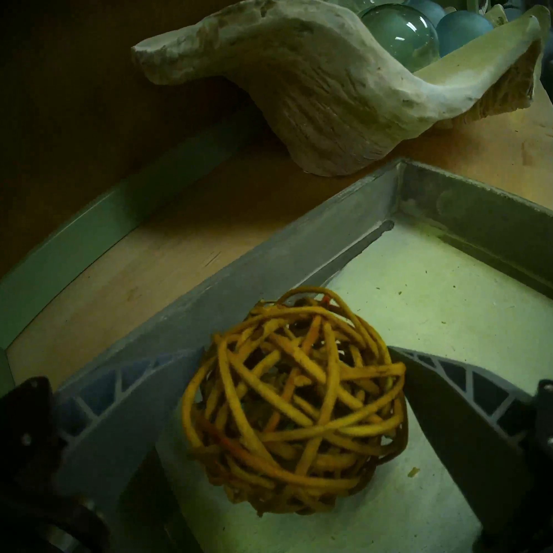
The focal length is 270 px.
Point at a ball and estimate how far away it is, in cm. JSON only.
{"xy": [296, 401], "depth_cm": 7.8}
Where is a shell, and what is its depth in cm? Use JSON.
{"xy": [303, 78], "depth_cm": 15.5}
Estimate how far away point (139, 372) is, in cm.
8.0
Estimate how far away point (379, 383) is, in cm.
8.8
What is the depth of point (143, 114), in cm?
29.4
